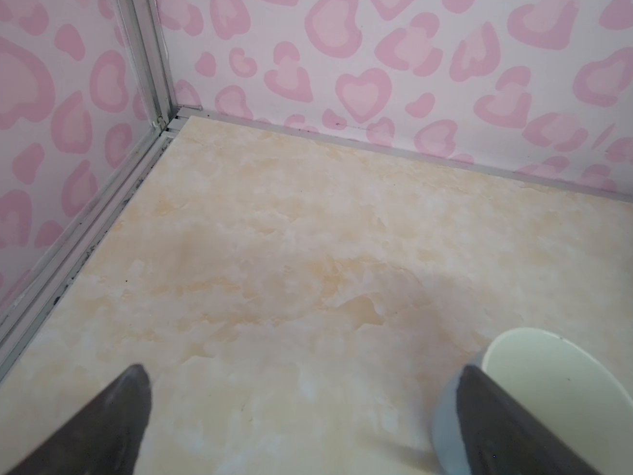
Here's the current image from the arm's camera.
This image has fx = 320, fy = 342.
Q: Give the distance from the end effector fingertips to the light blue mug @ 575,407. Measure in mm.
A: About 204 millimetres
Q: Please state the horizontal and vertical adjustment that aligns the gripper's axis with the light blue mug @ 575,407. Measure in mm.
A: 165 millimetres to the right / 104 millimetres down
